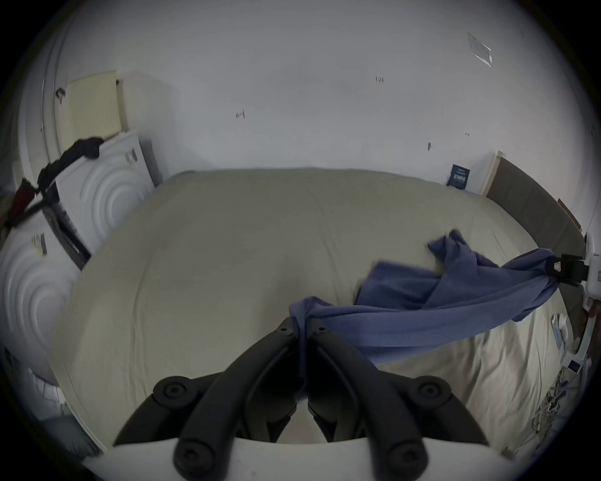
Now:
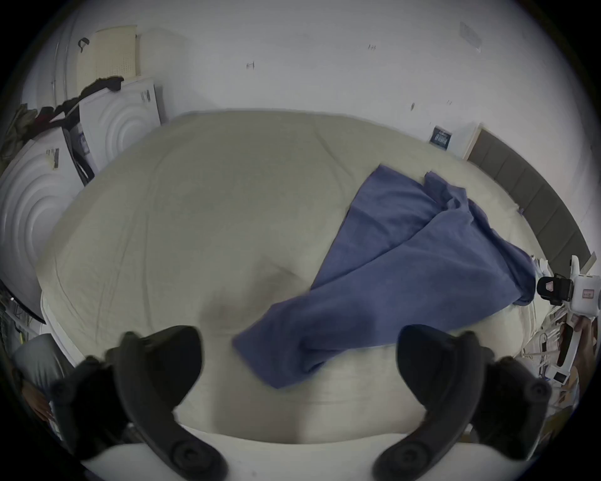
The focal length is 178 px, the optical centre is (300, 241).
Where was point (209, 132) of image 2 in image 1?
[198, 214]
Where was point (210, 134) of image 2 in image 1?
[198, 220]
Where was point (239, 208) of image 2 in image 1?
hidden
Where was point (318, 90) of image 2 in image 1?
[324, 139]
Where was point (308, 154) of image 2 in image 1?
[320, 274]
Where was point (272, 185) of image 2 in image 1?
hidden
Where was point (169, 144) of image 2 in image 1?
[154, 233]
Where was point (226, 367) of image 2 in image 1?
out of view
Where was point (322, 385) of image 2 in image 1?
out of view
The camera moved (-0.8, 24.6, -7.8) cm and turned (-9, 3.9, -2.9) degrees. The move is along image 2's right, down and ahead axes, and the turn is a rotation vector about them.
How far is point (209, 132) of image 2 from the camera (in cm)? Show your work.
In image 1: (198, 214)
Lens distortion: too large to triangulate
Estimated depth ≈ 56.3 cm
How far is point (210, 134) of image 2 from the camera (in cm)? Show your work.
In image 1: (198, 220)
Lens distortion: too large to triangulate
Estimated depth ≈ 54.1 cm
